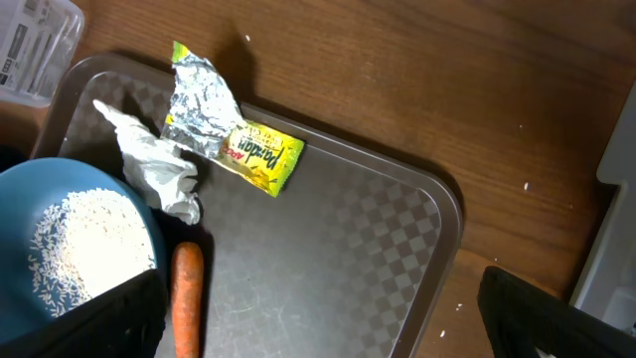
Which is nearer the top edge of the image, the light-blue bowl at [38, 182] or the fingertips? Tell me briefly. The light-blue bowl at [38, 182] is closer to the top edge than the fingertips.
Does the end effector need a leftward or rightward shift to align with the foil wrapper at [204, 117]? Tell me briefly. Going by the photo, left.
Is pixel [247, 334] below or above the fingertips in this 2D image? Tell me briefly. Pixel [247, 334] appears below the fingertips in the 2D image.
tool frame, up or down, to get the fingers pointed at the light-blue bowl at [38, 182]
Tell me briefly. Move the gripper down.
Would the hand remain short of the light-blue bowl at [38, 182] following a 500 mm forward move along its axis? No
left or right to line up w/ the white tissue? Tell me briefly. Left for the white tissue.
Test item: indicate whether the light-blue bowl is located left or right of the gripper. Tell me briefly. Left for the light-blue bowl.
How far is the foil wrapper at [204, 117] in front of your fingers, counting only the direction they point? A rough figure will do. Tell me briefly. Looks like 214 mm.
